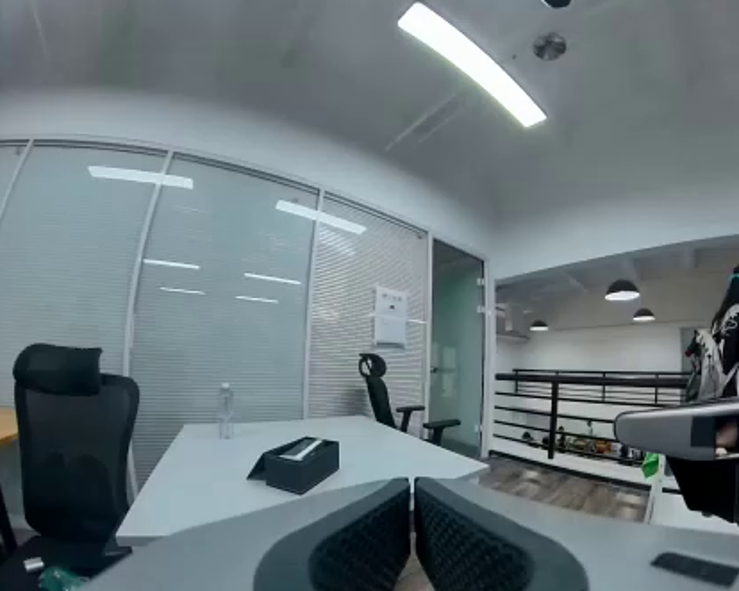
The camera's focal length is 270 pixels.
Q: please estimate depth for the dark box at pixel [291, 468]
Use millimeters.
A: 581 mm
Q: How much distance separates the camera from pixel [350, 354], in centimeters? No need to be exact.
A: 196 cm
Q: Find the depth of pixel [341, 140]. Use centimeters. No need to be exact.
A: 233 cm
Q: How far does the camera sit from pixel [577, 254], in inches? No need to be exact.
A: 88 in
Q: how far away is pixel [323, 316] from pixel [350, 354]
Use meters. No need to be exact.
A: 0.34 m
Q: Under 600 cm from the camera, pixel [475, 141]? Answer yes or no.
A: yes
